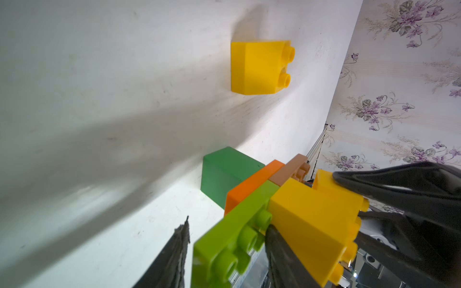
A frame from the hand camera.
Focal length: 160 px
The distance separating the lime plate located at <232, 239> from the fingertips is 25 millimeters.
